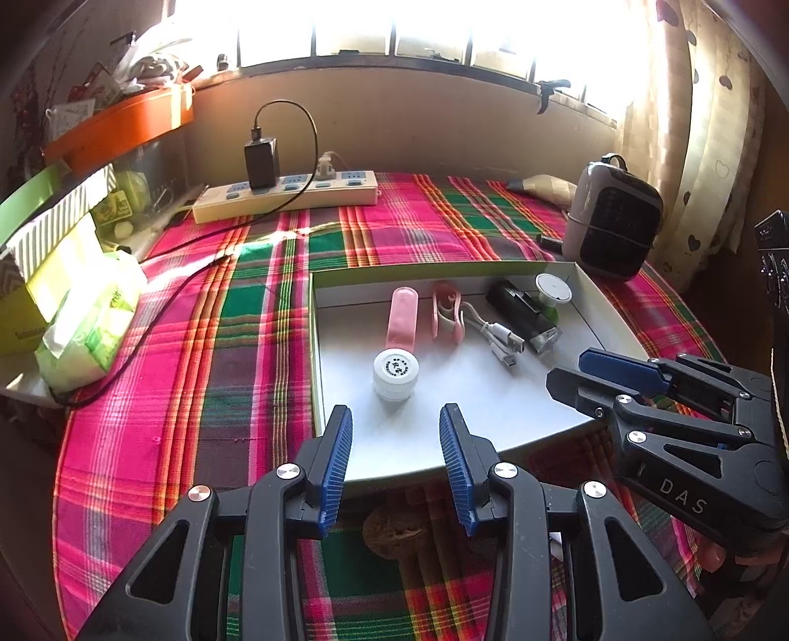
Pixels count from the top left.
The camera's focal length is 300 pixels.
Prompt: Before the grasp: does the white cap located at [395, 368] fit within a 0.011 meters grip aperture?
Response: No

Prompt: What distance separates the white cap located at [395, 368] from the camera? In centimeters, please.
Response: Roughly 17 centimeters from the viewpoint.

